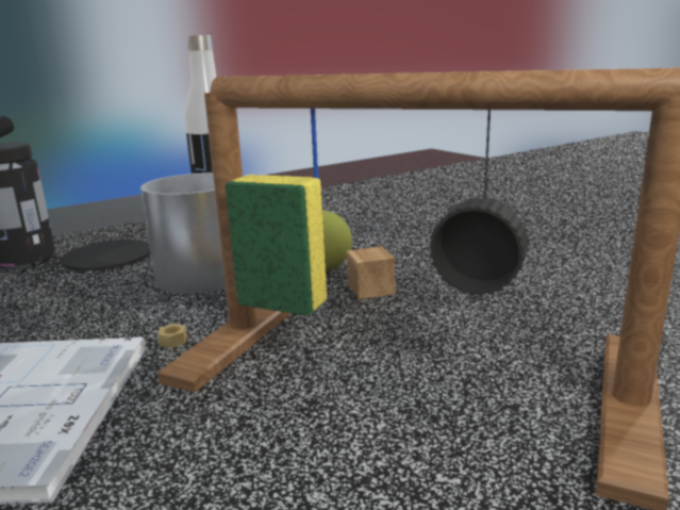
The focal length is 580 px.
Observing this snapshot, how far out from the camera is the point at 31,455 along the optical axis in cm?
30.9

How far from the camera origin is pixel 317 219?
38.1cm

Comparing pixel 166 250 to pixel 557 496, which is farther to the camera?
pixel 166 250

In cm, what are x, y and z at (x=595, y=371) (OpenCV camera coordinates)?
(17.1, 7.8, 38.7)

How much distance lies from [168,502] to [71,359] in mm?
165

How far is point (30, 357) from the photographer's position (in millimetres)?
411

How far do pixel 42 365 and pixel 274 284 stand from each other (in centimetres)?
17.1

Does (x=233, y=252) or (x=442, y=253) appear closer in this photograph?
(x=442, y=253)

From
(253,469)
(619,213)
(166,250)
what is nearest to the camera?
(253,469)

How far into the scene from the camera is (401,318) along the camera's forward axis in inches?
18.58

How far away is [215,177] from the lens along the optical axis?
40.2 cm

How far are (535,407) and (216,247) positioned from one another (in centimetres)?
31.1

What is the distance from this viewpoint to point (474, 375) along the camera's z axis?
1.271ft

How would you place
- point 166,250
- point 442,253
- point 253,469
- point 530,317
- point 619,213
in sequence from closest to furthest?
point 253,469
point 442,253
point 530,317
point 166,250
point 619,213

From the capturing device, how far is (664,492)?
266mm

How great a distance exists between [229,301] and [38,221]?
0.308 metres

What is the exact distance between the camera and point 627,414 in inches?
12.65

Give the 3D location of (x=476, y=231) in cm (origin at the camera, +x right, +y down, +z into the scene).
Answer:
(8.1, -1.4, 34.2)

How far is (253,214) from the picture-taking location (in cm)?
37.6

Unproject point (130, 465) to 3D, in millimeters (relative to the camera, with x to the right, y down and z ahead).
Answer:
(-114, 115, 314)

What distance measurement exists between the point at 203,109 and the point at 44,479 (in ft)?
1.710

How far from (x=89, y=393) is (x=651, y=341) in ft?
1.092

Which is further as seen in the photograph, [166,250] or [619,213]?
[619,213]
